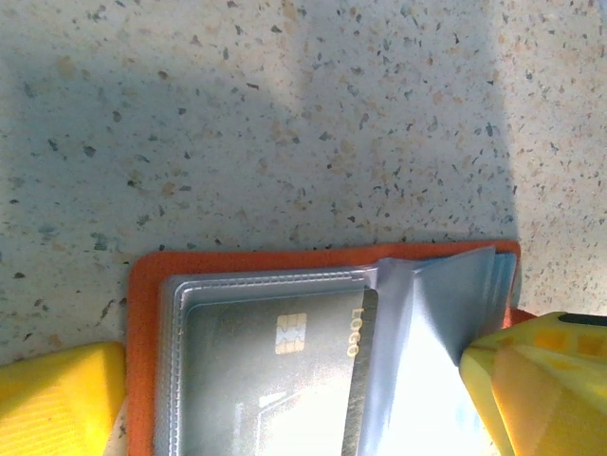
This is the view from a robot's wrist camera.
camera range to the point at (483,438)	175 millimeters
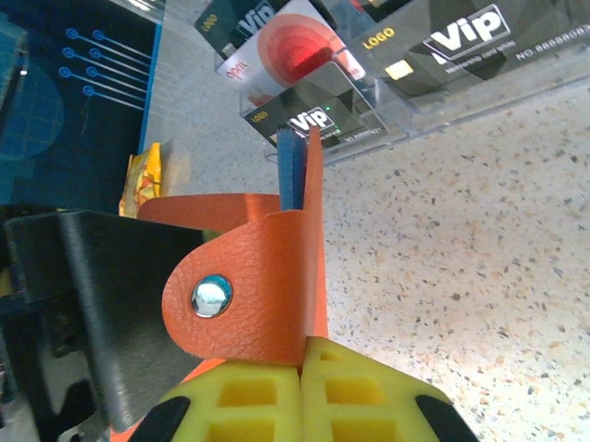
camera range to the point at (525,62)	153 millimeters
